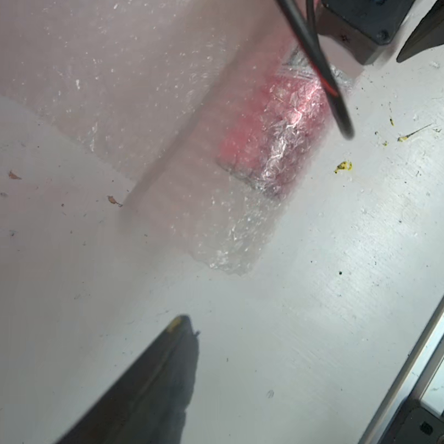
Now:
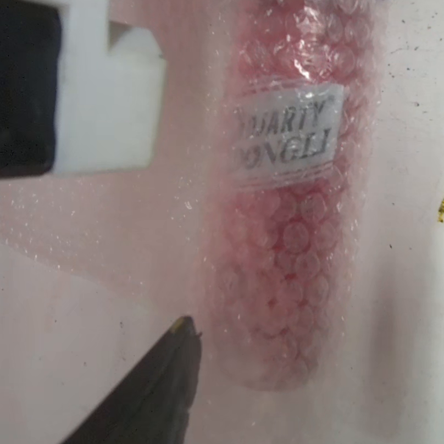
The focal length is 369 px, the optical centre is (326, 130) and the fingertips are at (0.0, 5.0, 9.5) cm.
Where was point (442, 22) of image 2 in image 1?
[389, 79]
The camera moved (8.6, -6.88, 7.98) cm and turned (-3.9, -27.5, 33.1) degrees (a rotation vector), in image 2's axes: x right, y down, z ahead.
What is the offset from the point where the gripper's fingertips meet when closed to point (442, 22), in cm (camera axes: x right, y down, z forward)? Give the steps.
In image 1: (389, 79)
Lens distortion: small
With the camera's turn undone = (389, 79) rotated by (3.9, 27.5, -33.1) degrees = (536, -49)
Disparity in x = 536 - 442 = 94 px
Pixels from centre = 536 - 326 = 210 px
Depth = (focal length × move right - pixels from centre × move ahead) / disparity = (369 × 8.6 - 210 × 7.98) / 94 = (3173.4 - 1675.8) / 94 = 1497.6 / 94 = 15.9 cm
Right of the camera ≈ 5.0 cm
Down from the camera ≈ -4.4 cm
Offset = (right, down, depth) - fingertips = (5.0, -4.4, 15.9) - (0.0, 5.0, 9.5) = (5.0, -9.4, 6.4) cm
Between the fingers? no
